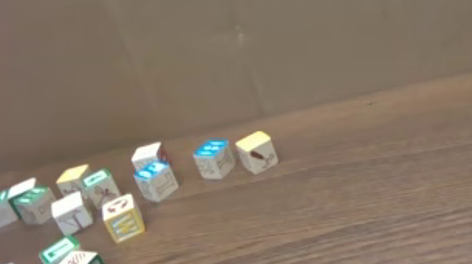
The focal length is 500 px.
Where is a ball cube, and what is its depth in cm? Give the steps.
Location: (212, 155)
Edges: (207, 140), (221, 178)
Size in the image = sqrt((221 - 207)**2 + (178 - 140)**2) = 40 px
Actual size ~ 4.3 cm
Depth = focal length * actual size / size in the image = 500 * 4.3 / 40 = 53.8 cm
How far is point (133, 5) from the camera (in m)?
0.614
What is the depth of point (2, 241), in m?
0.550
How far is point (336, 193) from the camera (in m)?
0.454
